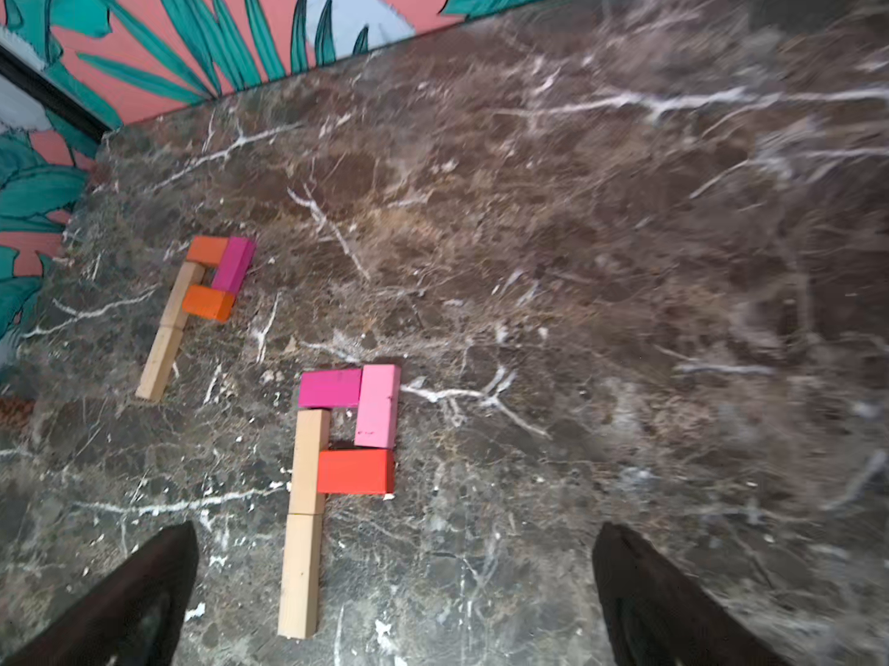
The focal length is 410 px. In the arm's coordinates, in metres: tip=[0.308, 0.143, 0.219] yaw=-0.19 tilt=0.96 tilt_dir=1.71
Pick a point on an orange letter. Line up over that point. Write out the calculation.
Orange letter: pixel (207, 302)
Spot straight below the gripper: (525, 524)
Error right in the image ~ -0.308 m
Error up in the image ~ 0.198 m
Image right, in the arm's axes = (cos(yaw), sin(yaw)) = (cos(-0.19), sin(-0.19)) = (0.982, -0.189)
Image up, in the arm's axes = (-sin(yaw), cos(yaw)) = (0.189, 0.982)
Move = error right * image right + error up * image up = -0.308 * (0.982, -0.189) + 0.198 * (0.189, 0.982) = (-0.265, 0.253) m
Goal = tip + move = (0.308, 0.143) + (-0.265, 0.253) = (0.043, 0.396) m
Distance to move = sqrt((-0.265)**2 + 0.253**2) = 0.366 m
Lined up before moving (within 0.02 m)? 0.366 >= 0.02, so no
